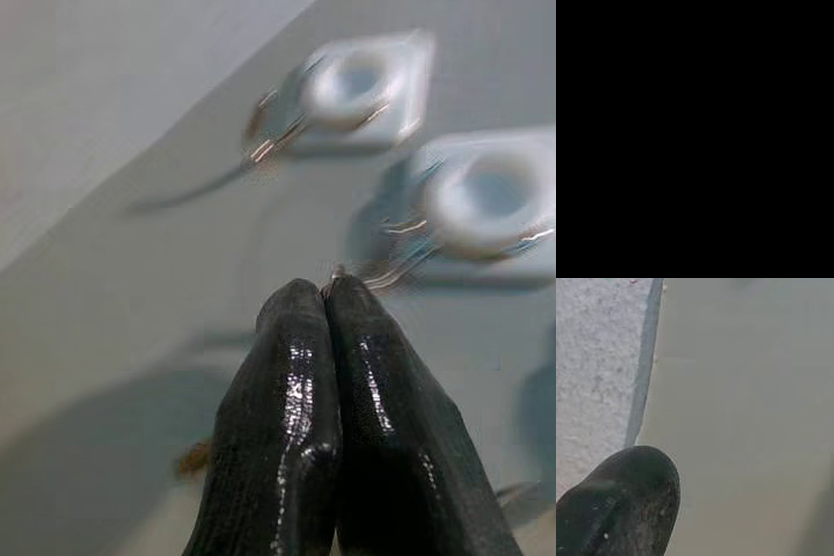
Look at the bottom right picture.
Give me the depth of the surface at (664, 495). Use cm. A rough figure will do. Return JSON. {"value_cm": 9}
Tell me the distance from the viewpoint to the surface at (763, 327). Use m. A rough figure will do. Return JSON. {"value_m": 0.16}
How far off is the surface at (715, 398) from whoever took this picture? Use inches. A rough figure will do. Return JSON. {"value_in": 6}
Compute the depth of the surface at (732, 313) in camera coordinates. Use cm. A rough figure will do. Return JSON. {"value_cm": 15}
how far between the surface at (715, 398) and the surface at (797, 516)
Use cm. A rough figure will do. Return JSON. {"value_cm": 6}
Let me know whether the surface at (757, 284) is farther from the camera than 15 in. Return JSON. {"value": false}
